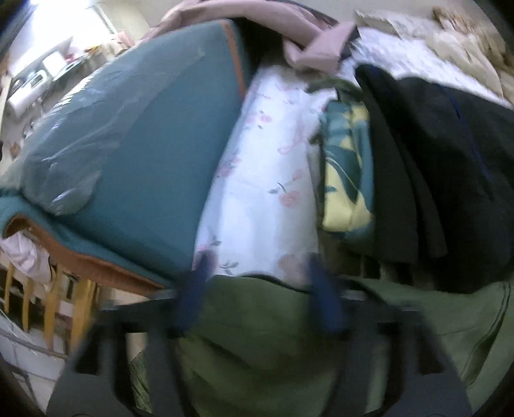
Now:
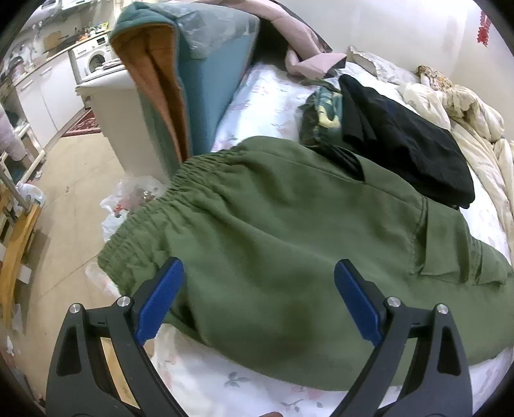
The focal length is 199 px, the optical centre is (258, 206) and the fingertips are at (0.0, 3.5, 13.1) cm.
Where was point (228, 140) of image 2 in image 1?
[210, 246]
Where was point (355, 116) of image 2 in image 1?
[400, 175]
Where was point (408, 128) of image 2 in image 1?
[491, 151]
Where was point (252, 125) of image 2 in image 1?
[241, 207]
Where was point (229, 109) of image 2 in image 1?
[215, 177]
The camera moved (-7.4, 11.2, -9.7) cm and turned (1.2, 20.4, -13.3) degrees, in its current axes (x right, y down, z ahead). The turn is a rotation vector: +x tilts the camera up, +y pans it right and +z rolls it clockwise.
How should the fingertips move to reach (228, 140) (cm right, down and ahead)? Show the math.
Match in image 1: (210, 246)
Lens distortion: small
Without the rotation = (210, 246) rotated by (-1.2, -20.4, 13.3) degrees = (113, 234)
Parallax in x = 113 - 228 = -115 px
Pixels from centre = 113 - 258 = -145 px
Depth = (focal length · move right - pixels from centre · move ahead) / parallax = (199 · (-7.4) - (-145) · (-9.7)) / (-115) = (-1472.6 - 1406.5) / (-115) = -2879.1 / (-115) = 25.0 cm
Right of the camera ≈ -3.9 cm
Down from the camera ≈ -8.7 cm
Offset = (right, down, depth) - fingertips = (-3.9, -8.7, 25.0) - (0.0, 3.5, 13.1) = (-3.9, -12.2, 11.9) cm
Would the fingertips close on that exact spot? no
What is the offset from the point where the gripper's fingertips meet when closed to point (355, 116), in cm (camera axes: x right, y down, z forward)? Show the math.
Match in image 1: (400, 175)
Lens distortion: too large to triangulate
Estimated depth ≈ 19.7 cm
Right of the camera ≈ 11.5 cm
Down from the camera ≈ -10.7 cm
Offset = (right, down, depth) - fingertips = (11.5, -10.7, 19.7) - (0.0, 3.5, 13.1) = (11.5, -14.2, 6.6) cm
Would the fingertips close on that exact spot? no
